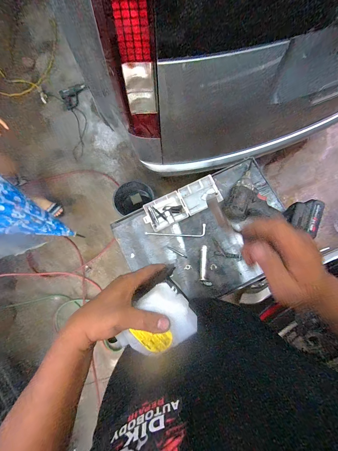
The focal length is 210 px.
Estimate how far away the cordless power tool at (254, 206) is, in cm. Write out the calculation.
Edge pixels: (231, 186), (315, 237)
Physical size parallel to the image plane: about 26.9 cm
Size in the image = sqrt((315 - 231)^2 + (237 - 186)^2) = 98 px
Depth = focal length * physical size / size in the image = 210 * 26.9 / 98 = 57.6 cm
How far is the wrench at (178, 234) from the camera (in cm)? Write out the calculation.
Edge pixels: (145, 235), (206, 226)
Physical size parallel to the image plane: about 17.6 cm
Size in the image = sqrt((206 - 145)^2 + (235 - 226)^2) = 62 px
Depth = focal length * physical size / size in the image = 210 * 17.6 / 62 = 59.6 cm
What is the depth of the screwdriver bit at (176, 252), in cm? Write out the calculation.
Edge pixels: (166, 246), (187, 258)
Physical size parallel to the image plane: about 6.7 cm
Size in the image = sqrt((187 - 166)^2 + (258 - 246)^2) = 24 px
Depth = focal length * physical size / size in the image = 210 * 6.7 / 24 = 58.6 cm
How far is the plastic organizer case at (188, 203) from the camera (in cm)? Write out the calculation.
Edge pixels: (144, 221), (217, 187)
Physical size parallel to the image plane: about 23.6 cm
Size in the image = sqrt((217 - 144)^2 + (221 - 187)^2) = 81 px
Depth = focal length * physical size / size in the image = 210 * 23.6 / 81 = 61.2 cm
